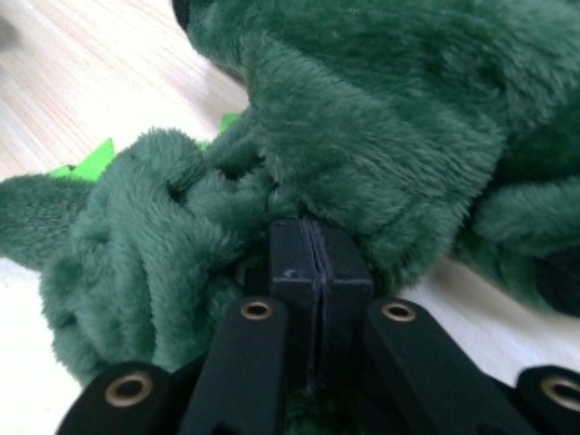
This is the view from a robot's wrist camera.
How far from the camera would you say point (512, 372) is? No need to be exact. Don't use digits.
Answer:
eleven centimetres
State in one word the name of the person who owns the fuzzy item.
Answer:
Unknown
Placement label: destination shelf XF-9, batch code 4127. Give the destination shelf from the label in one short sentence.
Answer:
The destination shelf is XF-9.
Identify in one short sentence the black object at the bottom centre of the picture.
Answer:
It is the robot's gripper.
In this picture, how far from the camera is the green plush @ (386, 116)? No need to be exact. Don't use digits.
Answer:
nine centimetres
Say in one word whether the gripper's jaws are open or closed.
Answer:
Closed
